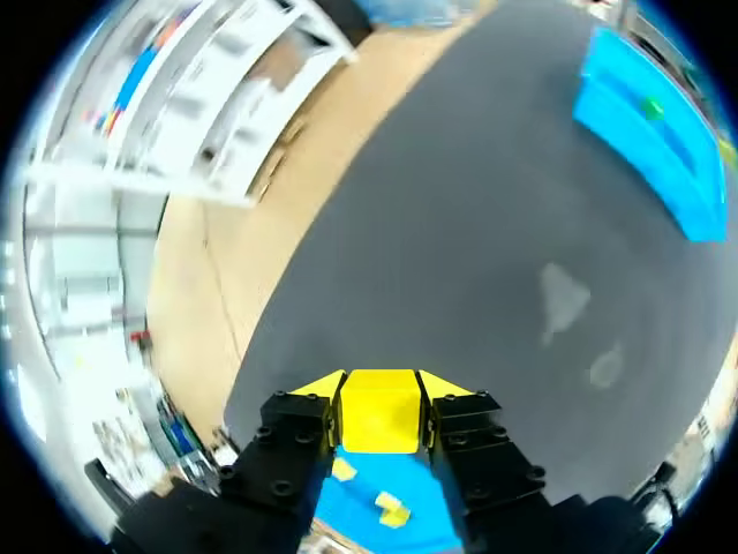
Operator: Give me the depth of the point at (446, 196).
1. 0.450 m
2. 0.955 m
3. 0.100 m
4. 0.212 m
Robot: 4
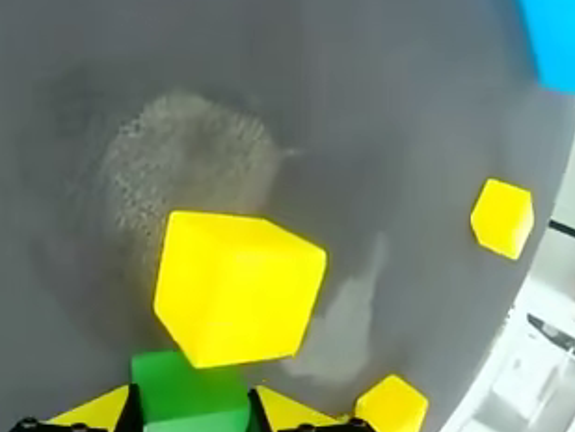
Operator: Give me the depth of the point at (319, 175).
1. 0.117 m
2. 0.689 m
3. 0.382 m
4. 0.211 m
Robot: 1
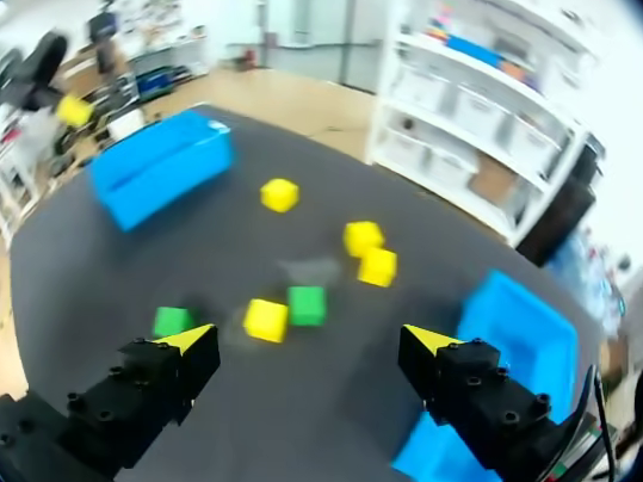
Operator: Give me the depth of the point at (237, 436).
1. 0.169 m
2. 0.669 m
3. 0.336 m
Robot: 1
